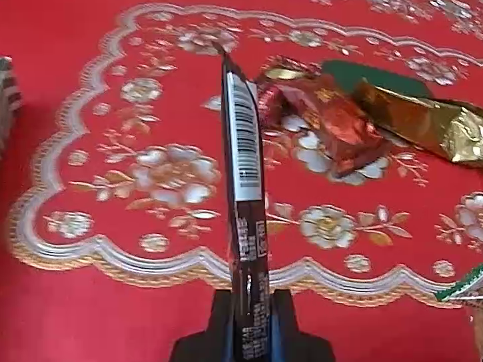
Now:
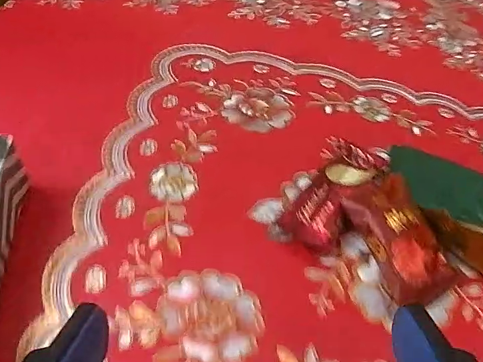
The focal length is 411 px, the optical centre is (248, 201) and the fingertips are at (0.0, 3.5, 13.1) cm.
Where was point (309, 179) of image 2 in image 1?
[252, 82]
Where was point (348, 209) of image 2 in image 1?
[285, 93]
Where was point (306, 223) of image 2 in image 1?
[250, 105]
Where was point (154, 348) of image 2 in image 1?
[128, 200]
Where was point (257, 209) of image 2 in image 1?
[210, 102]
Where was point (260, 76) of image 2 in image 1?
[209, 21]
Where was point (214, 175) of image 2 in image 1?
[174, 83]
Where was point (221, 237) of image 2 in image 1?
[181, 121]
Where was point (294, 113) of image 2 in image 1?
[238, 42]
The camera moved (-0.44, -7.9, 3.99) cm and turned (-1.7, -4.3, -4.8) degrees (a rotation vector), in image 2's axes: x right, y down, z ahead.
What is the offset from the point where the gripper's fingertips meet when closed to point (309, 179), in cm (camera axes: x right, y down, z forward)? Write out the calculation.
Match in image 1: (252, 82)
Lens distortion: small
With the camera's turn undone = (252, 82) rotated by (1.7, 4.3, 4.8) degrees = (294, 70)
Disparity in y = 70 - 179 = -109 px
Pixels from centre = 70 - 201 = -131 px
Depth = (focal length * move down - pixels from centre * move ahead) / disparity = (411 * (-7.9) - (-131) * 3.99) / (-109) = (-3246.9 - (-522.69)) / (-109) = -2724.21 / (-109) = 25.0 cm
Right of the camera = (x - centre x) * depth / focal length = (309 - 248) * 25.0 / 411 = 3.7 cm
Down from the camera = (y - centre y) * depth / focal length = (179 - 201) * 25.0 / 411 = -1.3 cm
From the fingertips = (right, down, depth) - fingertips = (3.7, -1.3, 25.0) - (0.0, 3.5, 13.1) = (3.7, -4.8, 11.9) cm
Between the fingers? no
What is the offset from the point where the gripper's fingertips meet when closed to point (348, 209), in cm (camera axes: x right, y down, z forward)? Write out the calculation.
Match in image 1: (285, 93)
Lens distortion: small
With the camera's turn undone = (285, 93) rotated by (1.7, 4.3, 4.8) degrees = (326, 84)
Disparity in y = 84 - 209 = -125 px
Pixels from centre = 84 - 201 = -117 px
Depth = (focal length * move down - pixels from centre * move ahead) / disparity = (411 * (-7.9) - (-117) * 3.99) / (-125) = (-3246.9 - (-466.83)) / (-125) = -2780.07 / (-125) = 22.2 cm
Right of the camera = (x - centre x) * depth / focal length = (348 - 248) * 22.2 / 411 = 5.4 cm
Down from the camera = (y - centre y) * depth / focal length = (209 - 201) * 22.2 / 411 = 0.4 cm
From the fingertips = (right, down, depth) - fingertips = (5.4, 0.4, 22.2) - (0.0, 3.5, 13.1) = (5.4, -3.1, 9.1) cm
Between the fingers? no
